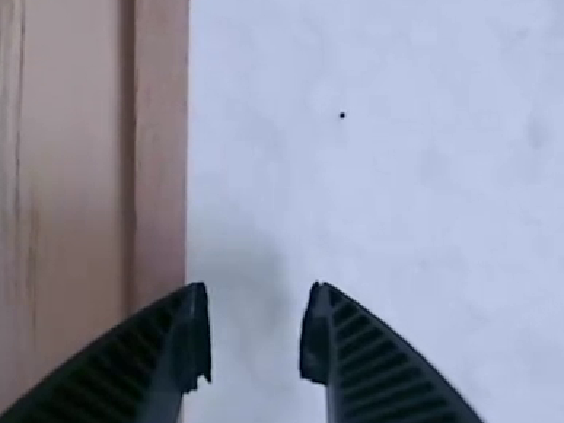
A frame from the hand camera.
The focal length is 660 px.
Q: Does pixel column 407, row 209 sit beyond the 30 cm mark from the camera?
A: No
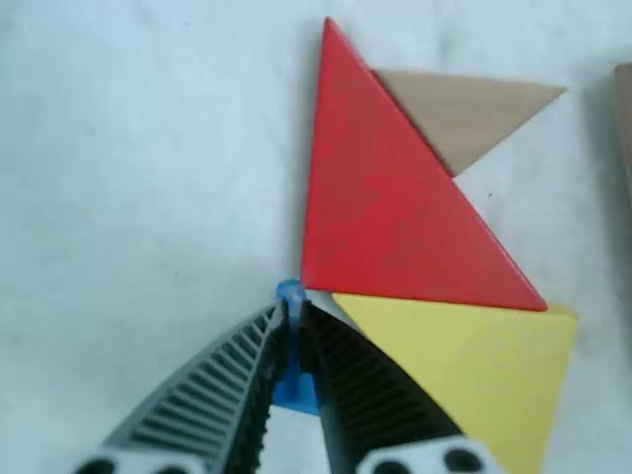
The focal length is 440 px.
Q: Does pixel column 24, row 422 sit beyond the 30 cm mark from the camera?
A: No
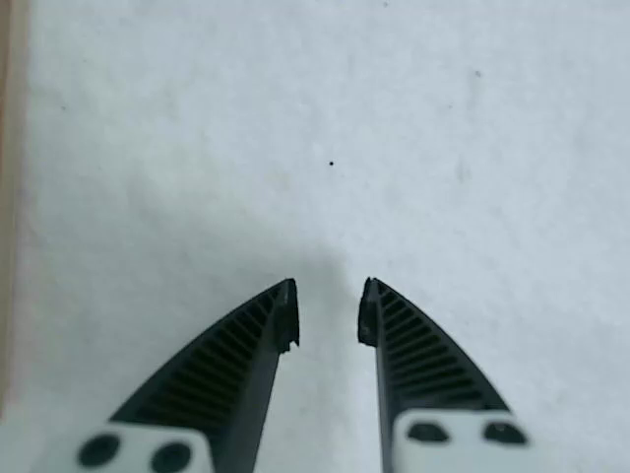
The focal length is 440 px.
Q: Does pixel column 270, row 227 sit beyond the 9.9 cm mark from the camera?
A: Yes
